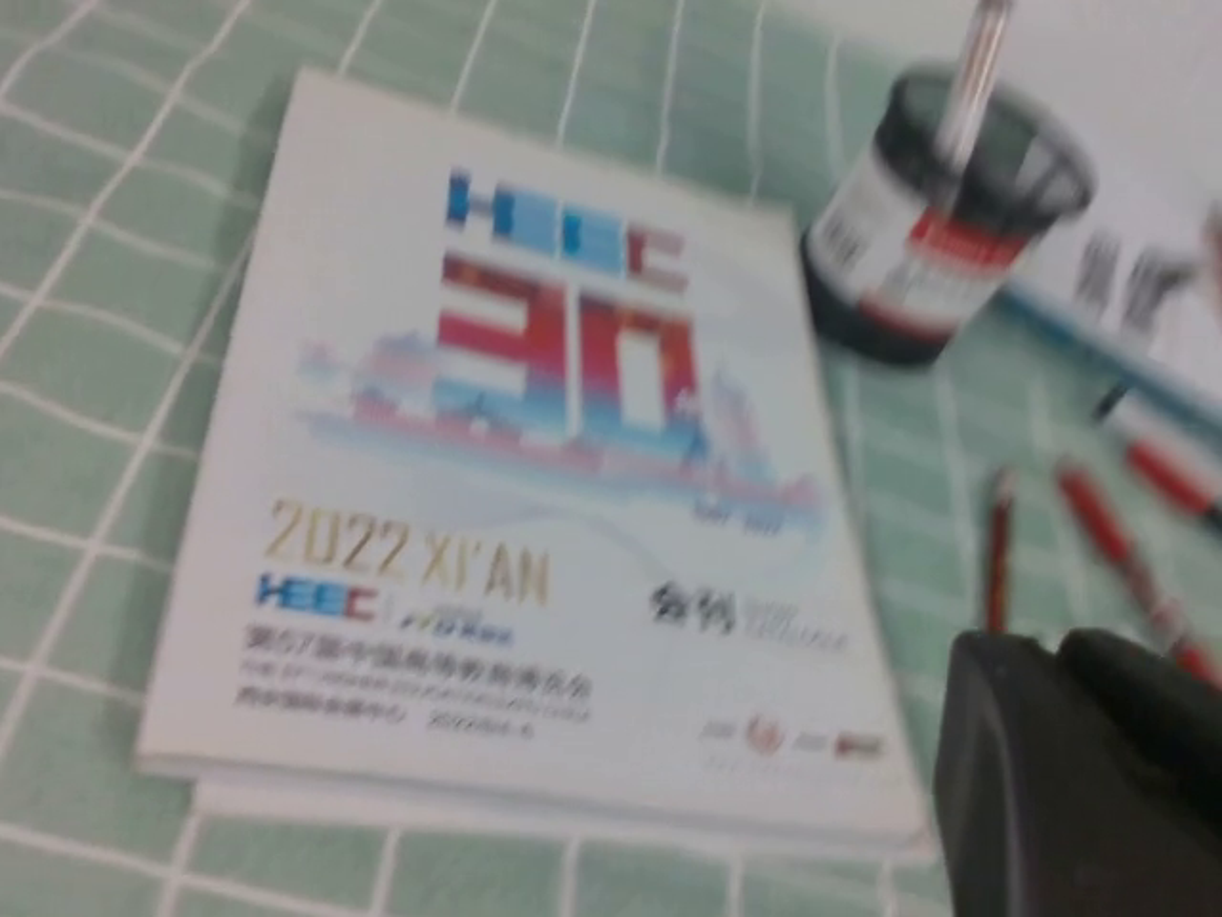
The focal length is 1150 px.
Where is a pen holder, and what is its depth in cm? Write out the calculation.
Pixel: (913, 243)
Endpoints: (866, 354), (1020, 95)
Size in the image = √((1020 - 866)² + (354 - 95)²) = 301 px
True size ≈ 12.7 cm
Depth = focal length · true size / size in the image = 1150 · 12.7 / 301 = 48.5 cm
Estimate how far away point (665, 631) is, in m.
0.35
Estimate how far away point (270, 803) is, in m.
0.29
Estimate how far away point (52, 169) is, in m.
0.40
